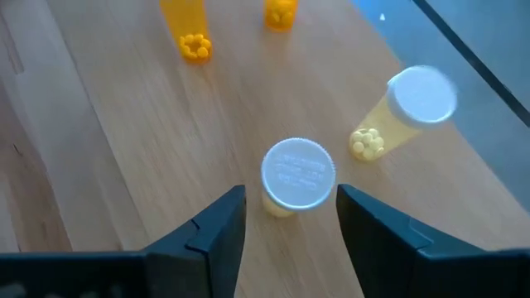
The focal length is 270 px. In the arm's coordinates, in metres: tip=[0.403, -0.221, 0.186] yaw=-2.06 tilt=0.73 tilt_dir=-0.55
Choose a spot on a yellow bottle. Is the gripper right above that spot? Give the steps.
Yellow bottle: at (296, 176)
Going straight down, the gripper lands at: (296, 194)
Error right in the picture: about -0.002 m
Error up in the picture: about 0.004 m
Picture right, in the arm's axes = (cos(yaw), sin(yaw)) = (cos(-2.06), sin(-2.06)) = (-0.470, -0.883)
Picture up, in the arm's axes = (-sin(yaw), cos(yaw)) = (0.883, -0.470)
Move = error right * picture right + error up * picture up = -0.002 * (-0.470, -0.883) + 0.004 * (0.883, -0.470) = (0.004, 0.000) m
Target = tip + move = (0.403, -0.221) + (0.004, 0.000) = (0.407, -0.221) m
Distance to move = sqrt(0.004^2 + 0.000^2) = 0.004 m
Lined up (within 0.02 m)? 0.004 < 0.02, so yes
